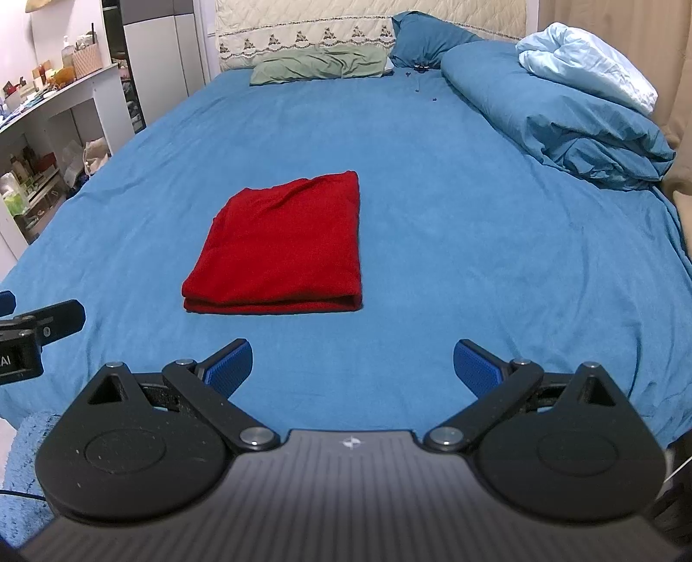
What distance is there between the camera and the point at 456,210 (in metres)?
0.531

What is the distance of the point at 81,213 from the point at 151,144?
1.346ft

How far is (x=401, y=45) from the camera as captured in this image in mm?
1284

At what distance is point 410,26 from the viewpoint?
124.8 centimetres

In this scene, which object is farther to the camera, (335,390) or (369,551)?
(335,390)

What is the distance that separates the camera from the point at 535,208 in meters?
0.536

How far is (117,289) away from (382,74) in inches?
54.36

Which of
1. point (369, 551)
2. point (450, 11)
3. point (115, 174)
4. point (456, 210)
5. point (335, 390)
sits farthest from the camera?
point (450, 11)

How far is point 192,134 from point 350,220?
2.537 feet

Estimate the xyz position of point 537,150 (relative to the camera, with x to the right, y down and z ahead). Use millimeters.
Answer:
(432, -306, 630)

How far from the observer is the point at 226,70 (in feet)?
4.766

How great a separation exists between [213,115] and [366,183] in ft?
2.675

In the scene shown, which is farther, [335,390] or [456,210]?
[456,210]

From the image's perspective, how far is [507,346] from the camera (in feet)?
1.101

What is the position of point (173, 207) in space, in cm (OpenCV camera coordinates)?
(-36.0, -14.7, 57.5)

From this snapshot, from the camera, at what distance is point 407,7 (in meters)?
1.221

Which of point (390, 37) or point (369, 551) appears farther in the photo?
point (390, 37)

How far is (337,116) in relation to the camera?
0.925m

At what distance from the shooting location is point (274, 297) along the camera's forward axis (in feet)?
1.269

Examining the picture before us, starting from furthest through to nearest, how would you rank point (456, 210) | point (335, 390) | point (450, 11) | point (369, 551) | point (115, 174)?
point (450, 11), point (115, 174), point (456, 210), point (335, 390), point (369, 551)

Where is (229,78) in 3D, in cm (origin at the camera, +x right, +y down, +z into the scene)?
(-63.9, -105.8, 137.4)

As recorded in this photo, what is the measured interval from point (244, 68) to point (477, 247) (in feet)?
5.582

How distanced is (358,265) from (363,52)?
1438mm
